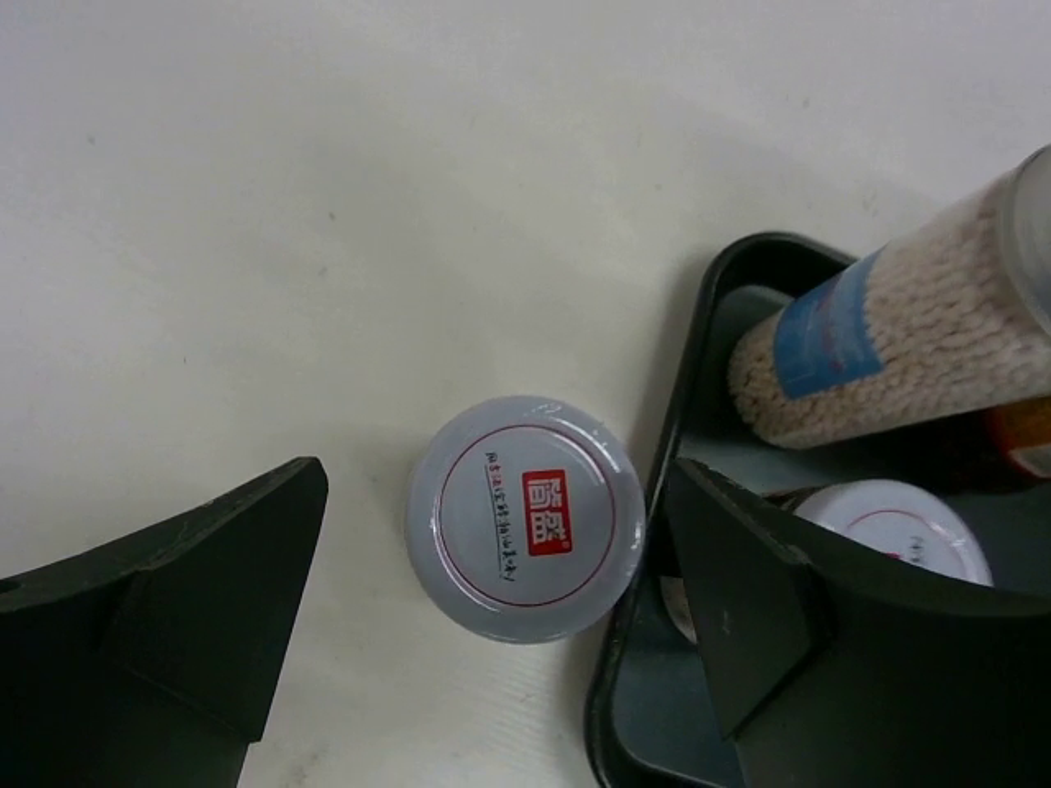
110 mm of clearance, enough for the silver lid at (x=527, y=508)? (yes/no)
yes

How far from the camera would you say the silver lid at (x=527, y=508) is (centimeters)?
Somewhere near 15.9 cm.

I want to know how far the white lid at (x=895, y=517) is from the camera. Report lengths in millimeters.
Depth: 175 mm.

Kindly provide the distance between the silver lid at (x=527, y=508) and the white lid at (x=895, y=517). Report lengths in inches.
Looks like 4.1 in.

